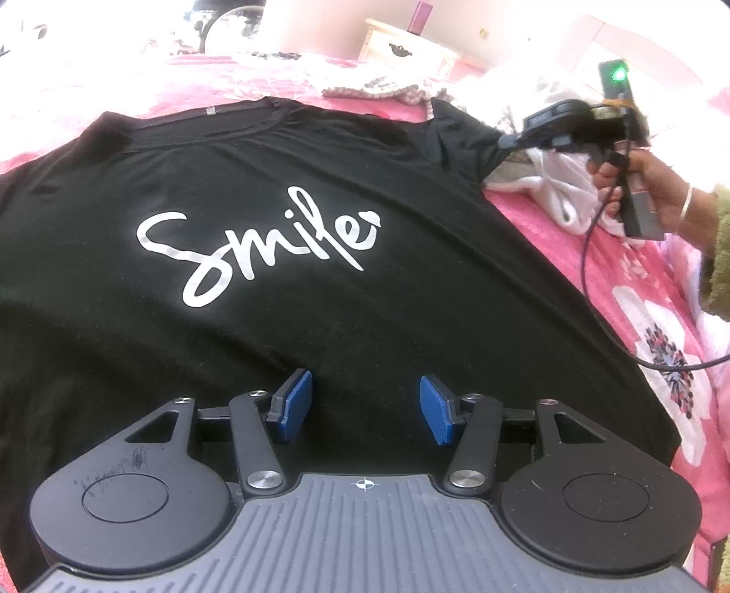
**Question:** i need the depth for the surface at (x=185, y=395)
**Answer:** The surface at (x=185, y=395) sits about 5.2 inches away.

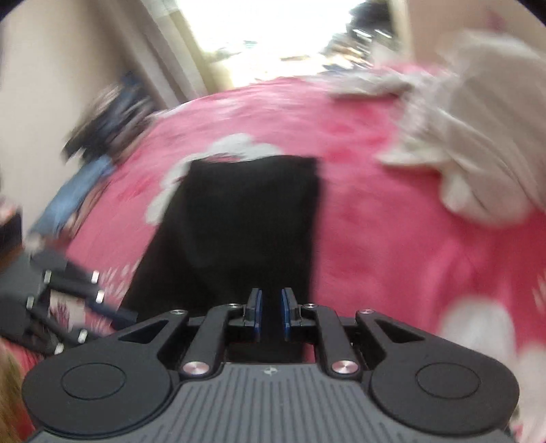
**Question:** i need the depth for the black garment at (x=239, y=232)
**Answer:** The black garment at (x=239, y=232) sits about 10.8 inches away.

